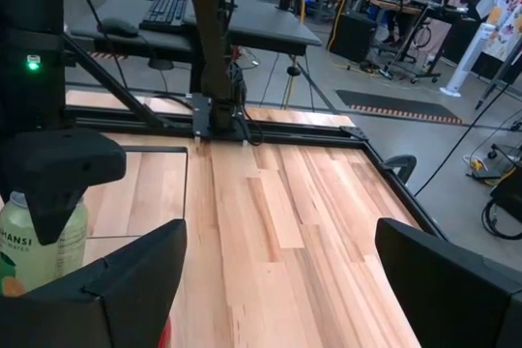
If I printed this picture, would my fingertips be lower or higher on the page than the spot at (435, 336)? Higher.
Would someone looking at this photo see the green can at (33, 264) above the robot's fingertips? No.
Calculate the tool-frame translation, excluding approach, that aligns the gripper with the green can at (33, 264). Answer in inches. Left: 7.5 in, down: 3.9 in.
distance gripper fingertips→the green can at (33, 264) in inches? 9.6 in.
